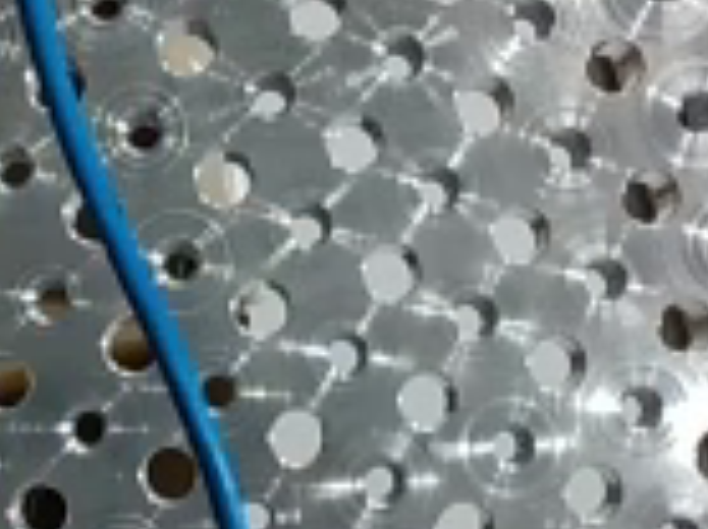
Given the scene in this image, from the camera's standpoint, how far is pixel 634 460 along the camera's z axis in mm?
230

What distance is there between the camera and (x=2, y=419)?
222 millimetres

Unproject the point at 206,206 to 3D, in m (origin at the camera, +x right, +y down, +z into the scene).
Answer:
(-0.022, -0.009, 0.228)

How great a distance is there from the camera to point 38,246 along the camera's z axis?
8.88 inches

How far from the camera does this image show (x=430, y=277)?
0.230 m

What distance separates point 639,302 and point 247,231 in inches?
2.34

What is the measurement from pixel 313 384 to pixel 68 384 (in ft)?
0.119

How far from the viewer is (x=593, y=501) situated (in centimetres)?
22.9

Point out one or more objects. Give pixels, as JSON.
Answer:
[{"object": "cable", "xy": [124, 272]}]

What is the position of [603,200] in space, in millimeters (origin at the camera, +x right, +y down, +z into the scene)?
(37, -9, 233)

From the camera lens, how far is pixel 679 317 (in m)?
0.233

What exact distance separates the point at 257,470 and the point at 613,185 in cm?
6.8

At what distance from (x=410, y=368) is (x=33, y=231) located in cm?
5.9

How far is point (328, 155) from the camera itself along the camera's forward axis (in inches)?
9.08

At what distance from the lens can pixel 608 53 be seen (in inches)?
9.30
